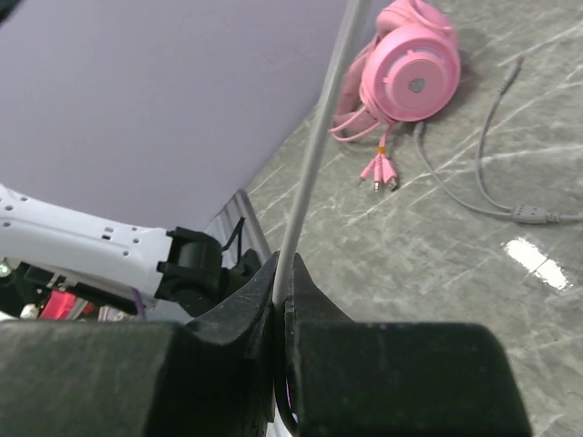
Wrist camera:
(1) What is the depth value of the point at column 181, row 135?
Solution: Close to 652 mm.
(2) i need the depth for the point at column 477, row 256
Solution: Looks like 309 mm.
(3) What is the depth value of the point at column 158, row 282?
Solution: Roughly 398 mm from the viewpoint.
(4) camera to the point at column 511, row 51 distance pls
Solution: Close to 393 mm.
(5) The point at column 451, row 216 — depth?
Solution: About 348 mm.
